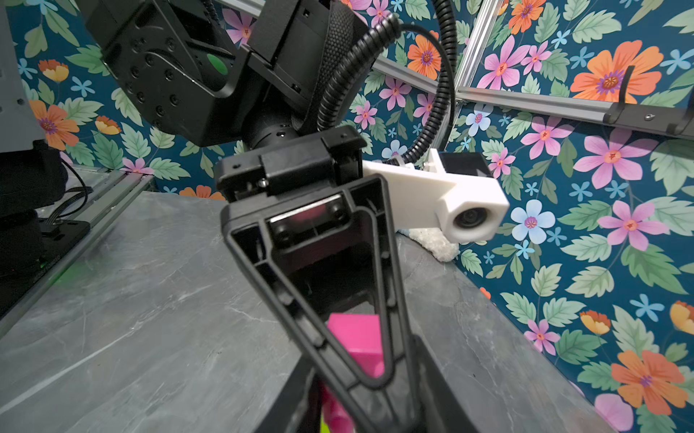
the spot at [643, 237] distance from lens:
0.366 m
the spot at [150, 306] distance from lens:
0.307 m
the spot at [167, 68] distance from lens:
0.129 m
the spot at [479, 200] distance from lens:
0.117 m
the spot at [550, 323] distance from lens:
0.454 m
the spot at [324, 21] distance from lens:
0.126 m
